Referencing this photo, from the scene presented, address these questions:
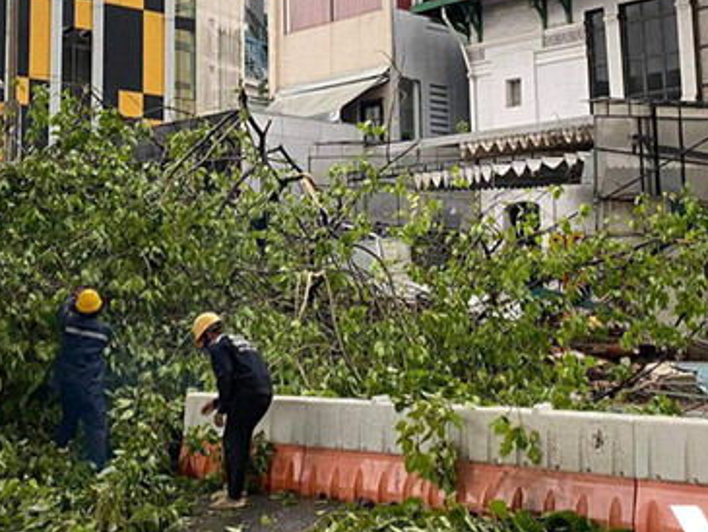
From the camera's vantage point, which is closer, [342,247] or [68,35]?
[342,247]

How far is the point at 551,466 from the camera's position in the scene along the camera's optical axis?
843cm

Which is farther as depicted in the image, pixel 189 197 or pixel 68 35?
pixel 68 35

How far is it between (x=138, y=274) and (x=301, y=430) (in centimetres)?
271

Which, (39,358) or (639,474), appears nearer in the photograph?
(639,474)

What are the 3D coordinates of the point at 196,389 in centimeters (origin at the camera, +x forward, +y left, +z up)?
(1127, 150, -118)

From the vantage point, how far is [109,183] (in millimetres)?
12603

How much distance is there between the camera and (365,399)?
33.9 feet

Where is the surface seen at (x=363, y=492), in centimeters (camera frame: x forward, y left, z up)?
(941, -7, -177)

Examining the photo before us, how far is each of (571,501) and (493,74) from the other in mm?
18987

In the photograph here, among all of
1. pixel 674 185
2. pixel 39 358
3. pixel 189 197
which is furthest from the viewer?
pixel 674 185

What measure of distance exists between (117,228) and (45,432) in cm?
216

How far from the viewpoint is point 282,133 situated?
2652 centimetres

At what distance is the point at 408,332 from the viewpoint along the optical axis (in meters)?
11.5

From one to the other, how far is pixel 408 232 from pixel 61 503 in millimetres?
4484

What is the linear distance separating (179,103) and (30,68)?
6.49 meters

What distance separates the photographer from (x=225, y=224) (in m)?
12.5

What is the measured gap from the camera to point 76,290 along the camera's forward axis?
448 inches

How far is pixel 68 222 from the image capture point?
481 inches

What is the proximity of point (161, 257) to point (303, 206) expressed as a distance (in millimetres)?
1752

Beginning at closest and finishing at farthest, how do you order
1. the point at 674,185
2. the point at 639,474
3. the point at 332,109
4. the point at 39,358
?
the point at 639,474
the point at 39,358
the point at 674,185
the point at 332,109

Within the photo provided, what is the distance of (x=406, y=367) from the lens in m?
11.0

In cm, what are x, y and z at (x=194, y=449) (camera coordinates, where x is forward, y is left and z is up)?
(1045, 141, -162)
